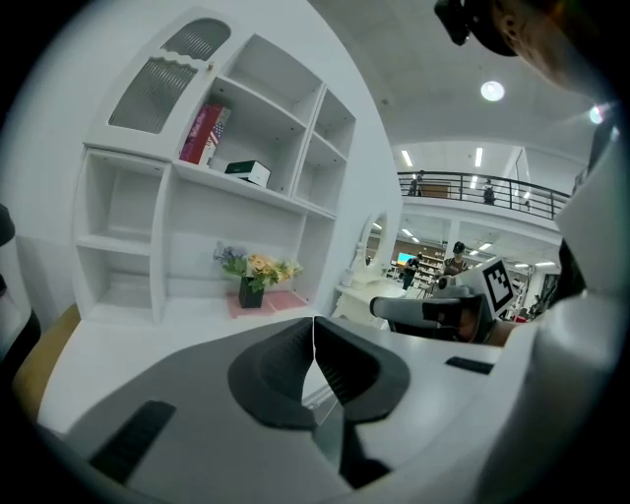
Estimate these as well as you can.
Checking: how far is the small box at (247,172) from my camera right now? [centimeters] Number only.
43.1

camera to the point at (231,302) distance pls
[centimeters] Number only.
62.0

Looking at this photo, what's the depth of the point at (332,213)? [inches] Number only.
28.7

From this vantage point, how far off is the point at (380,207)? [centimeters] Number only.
161.9

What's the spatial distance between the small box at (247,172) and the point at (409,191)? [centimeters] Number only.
496.8

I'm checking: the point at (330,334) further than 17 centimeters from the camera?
No.

